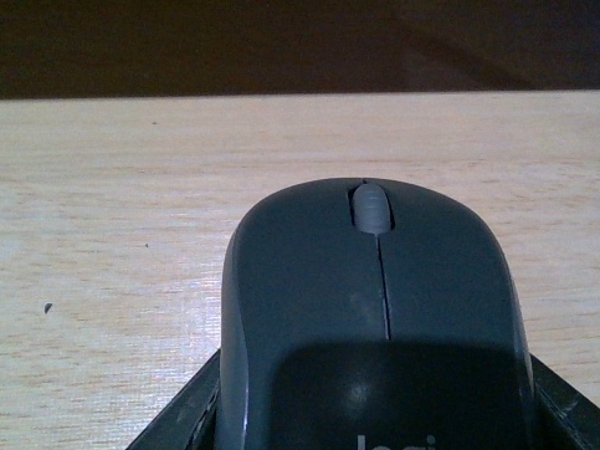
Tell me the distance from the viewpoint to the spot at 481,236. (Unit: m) It's about 0.095 metres away.
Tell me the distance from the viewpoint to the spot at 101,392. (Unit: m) It's about 0.104 metres away.
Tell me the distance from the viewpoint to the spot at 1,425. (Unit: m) It's about 0.100 metres away.
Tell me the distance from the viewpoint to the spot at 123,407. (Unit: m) It's about 0.102 metres away.
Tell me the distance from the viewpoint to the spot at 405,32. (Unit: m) It's about 0.165 metres away.
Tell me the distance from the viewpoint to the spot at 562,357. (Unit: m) It's about 0.108 metres away.
